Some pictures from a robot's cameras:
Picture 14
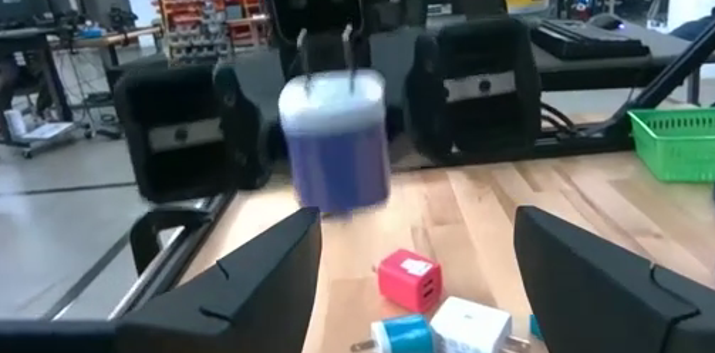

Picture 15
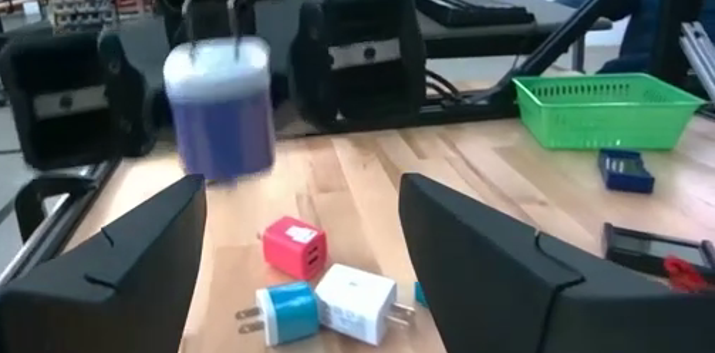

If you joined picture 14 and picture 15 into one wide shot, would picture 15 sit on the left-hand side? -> No.
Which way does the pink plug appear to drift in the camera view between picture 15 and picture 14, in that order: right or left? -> Right.
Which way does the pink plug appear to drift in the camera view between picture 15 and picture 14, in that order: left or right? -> Right.
